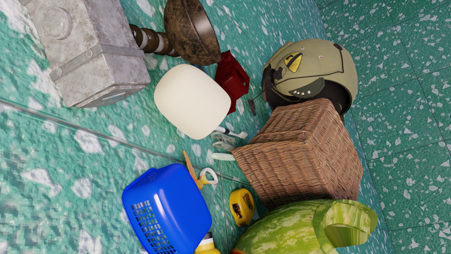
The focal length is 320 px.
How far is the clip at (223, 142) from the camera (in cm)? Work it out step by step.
Endpoints: (210, 135), (235, 143)
Physical size: about 5.2 cm
Size in the image = sqrt((235 - 210)^2 + (143 - 135)^2) = 26 px
Depth = focal length * physical size / size in the image = 320 * 5.2 / 26 = 64.0 cm
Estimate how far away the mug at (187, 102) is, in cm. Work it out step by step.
Endpoints: (162, 76), (218, 126)
Physical size: about 12.1 cm
Size in the image = sqrt((218 - 162)^2 + (126 - 76)^2) = 75 px
Depth = focal length * physical size / size in the image = 320 * 12.1 / 75 = 51.6 cm
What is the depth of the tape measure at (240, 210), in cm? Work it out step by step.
Endpoints: (238, 189), (247, 226)
Physical size: about 7.3 cm
Size in the image = sqrt((247 - 238)^2 + (226 - 189)^2) = 38 px
Depth = focal length * physical size / size in the image = 320 * 7.3 / 38 = 61.5 cm
